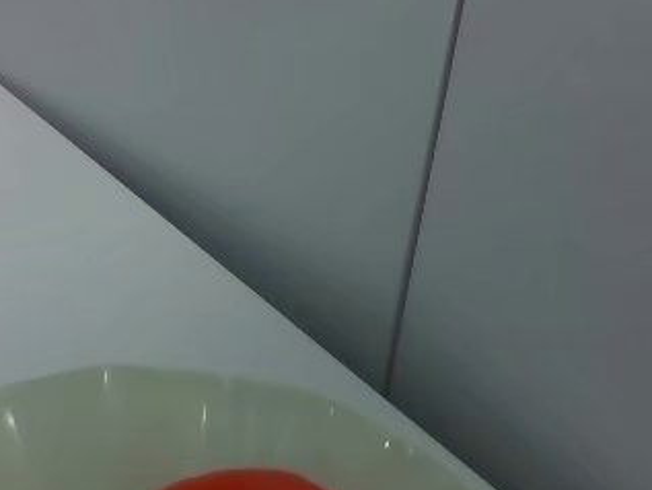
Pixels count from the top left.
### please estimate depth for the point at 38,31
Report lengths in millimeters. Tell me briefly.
The point at 38,31 is at a depth of 693 millimeters.

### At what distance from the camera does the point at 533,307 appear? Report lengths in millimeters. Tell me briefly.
The point at 533,307 lies at roughly 476 millimeters from the camera.

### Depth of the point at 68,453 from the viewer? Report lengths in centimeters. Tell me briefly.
Seen from the camera, the point at 68,453 lies at a depth of 40.5 centimeters.

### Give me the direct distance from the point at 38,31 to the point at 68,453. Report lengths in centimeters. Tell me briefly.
The Euclidean distance from the point at 38,31 to the point at 68,453 measures 34.9 centimeters.

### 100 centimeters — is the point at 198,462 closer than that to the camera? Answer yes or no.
yes

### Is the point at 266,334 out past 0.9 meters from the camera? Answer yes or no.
no

